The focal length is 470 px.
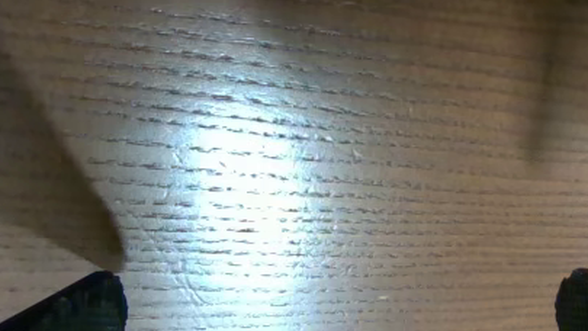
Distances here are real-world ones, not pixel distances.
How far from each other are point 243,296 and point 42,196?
50mm

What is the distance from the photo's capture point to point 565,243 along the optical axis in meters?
0.124

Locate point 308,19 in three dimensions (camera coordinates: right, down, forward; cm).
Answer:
(0.3, -2.5, 8.0)

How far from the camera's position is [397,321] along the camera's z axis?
0.436ft

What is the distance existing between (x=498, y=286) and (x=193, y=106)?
99mm

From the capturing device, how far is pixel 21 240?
0.100 metres

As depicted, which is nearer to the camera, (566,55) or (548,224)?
(566,55)

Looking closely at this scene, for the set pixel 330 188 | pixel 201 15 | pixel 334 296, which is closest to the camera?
pixel 201 15

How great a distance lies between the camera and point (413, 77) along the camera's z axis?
0.292 feet

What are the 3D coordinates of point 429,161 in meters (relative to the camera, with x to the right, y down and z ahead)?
(0.030, -0.001, 0.102)

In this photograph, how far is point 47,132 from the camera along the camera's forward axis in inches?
3.42

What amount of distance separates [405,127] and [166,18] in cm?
5.0

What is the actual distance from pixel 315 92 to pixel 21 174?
0.056 meters

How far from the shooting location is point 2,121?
0.085 m

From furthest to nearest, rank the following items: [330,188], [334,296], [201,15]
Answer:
[334,296]
[330,188]
[201,15]

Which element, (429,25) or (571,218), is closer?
(429,25)

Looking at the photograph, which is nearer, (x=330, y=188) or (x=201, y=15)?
(x=201, y=15)

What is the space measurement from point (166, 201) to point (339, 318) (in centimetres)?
5.9

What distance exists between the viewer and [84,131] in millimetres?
87

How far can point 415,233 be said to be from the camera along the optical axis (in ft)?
0.373

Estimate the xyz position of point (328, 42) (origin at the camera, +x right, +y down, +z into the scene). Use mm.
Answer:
(6, -22, 83)

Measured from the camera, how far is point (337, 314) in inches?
5.01
